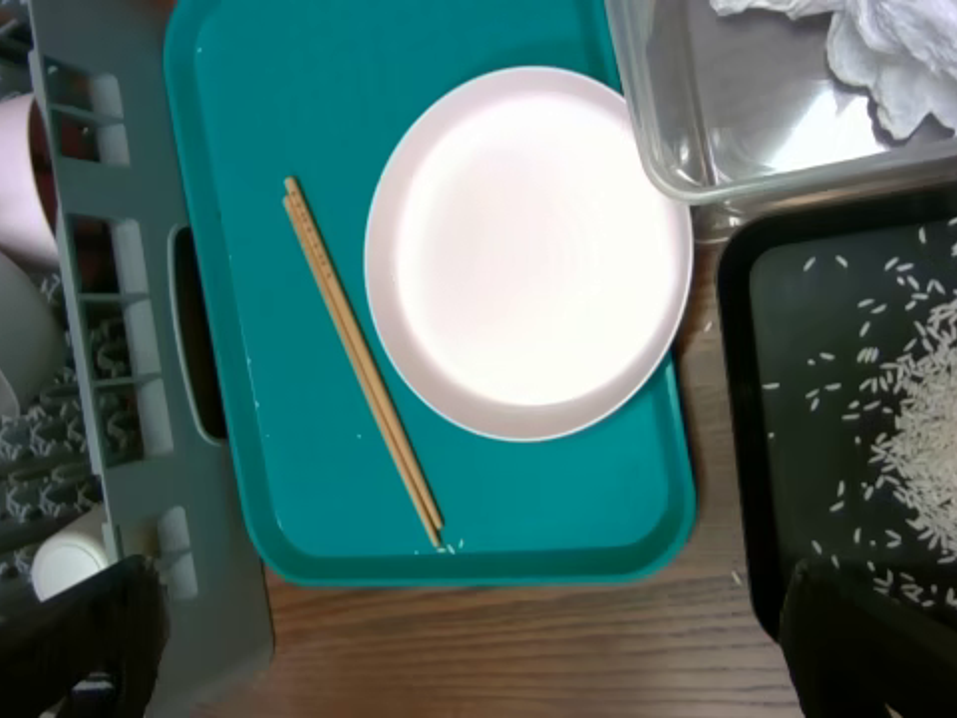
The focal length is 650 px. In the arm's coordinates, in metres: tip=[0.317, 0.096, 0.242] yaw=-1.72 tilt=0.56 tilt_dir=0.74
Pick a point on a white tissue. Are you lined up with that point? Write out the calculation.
White tissue: at (904, 42)
Spot straight below the gripper: (695, 389)
Offset right in the picture: about 0.074 m
Offset up in the picture: about 0.134 m
Picture right, in the arm's axes = (cos(yaw), sin(yaw)) = (cos(-1.72), sin(-1.72)) = (-0.149, -0.989)
Picture up, in the arm's axes = (-sin(yaw), cos(yaw)) = (0.989, -0.149)
Move = offset right * picture right + offset up * picture up = 0.074 * (-0.149, -0.989) + 0.134 * (0.989, -0.149) = (0.122, -0.093) m
New position = tip + move = (0.317, 0.096) + (0.122, -0.093) = (0.439, 0.003) m
Distance to move = sqrt(0.122^2 + (-0.093)^2) = 0.153 m
Lined up (within 0.02 m)? 0.153 >= 0.02, so no
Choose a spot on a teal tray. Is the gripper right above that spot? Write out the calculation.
Teal tray: at (306, 78)
Spot straight below the gripper: (695, 389)
Offset right in the picture: about -0.241 m
Offset up in the picture: about 0.183 m
Picture right, in the arm's axes = (cos(yaw), sin(yaw)) = (cos(-1.72), sin(-1.72)) = (-0.149, -0.989)
Picture up, in the arm's axes = (-sin(yaw), cos(yaw)) = (0.989, -0.149)
Move = offset right * picture right + offset up * picture up = -0.241 * (-0.149, -0.989) + 0.183 * (0.989, -0.149) = (0.217, 0.211) m
New position = tip + move = (0.317, 0.096) + (0.217, 0.211) = (0.534, 0.307) m
Distance to move = sqrt(0.217^2 + 0.211^2) = 0.303 m
Lined up (within 0.02 m)? 0.303 >= 0.02, so no
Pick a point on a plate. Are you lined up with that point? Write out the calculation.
Plate: at (531, 242)
Spot straight below the gripper: (695, 389)
Offset right in the picture: about -0.086 m
Offset up in the picture: about 0.074 m
Picture right, in the arm's axes = (cos(yaw), sin(yaw)) = (cos(-1.72), sin(-1.72)) = (-0.149, -0.989)
Picture up, in the arm's axes = (-sin(yaw), cos(yaw)) = (0.989, -0.149)
Move = offset right * picture right + offset up * picture up = -0.086 * (-0.149, -0.989) + 0.074 * (0.989, -0.149) = (0.086, 0.074) m
New position = tip + move = (0.317, 0.096) + (0.086, 0.074) = (0.403, 0.170) m
Distance to move = sqrt(0.086^2 + 0.074^2) = 0.113 m
Lined up (within 0.02 m)? 0.113 >= 0.02, so no
